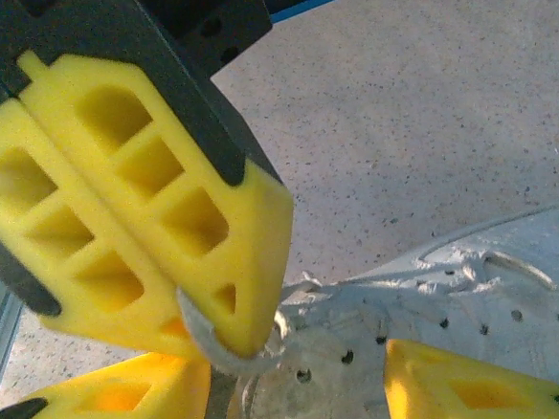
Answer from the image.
Query: Report the depth value at the closed wedge located at [234, 323].
Result: 7.0 centimeters
Query: What's the depth of point [403, 56] in this frame?
Result: 37.9 centimeters
Query: Point [325, 11] vs point [375, 297]: is the first one nearer the camera? Return a boolean.
Result: false
Query: What's the depth to point [486, 143]?
Result: 27.2 centimeters
Query: Work out how far point [557, 400] is from the camera's viewpoint.
Result: 5.9 centimeters
Query: I'd like the distance from the camera to point [550, 34].
Result: 33.0 centimeters
Query: Can you tell how far point [154, 267] is from the camera?
Result: 6.9 centimeters
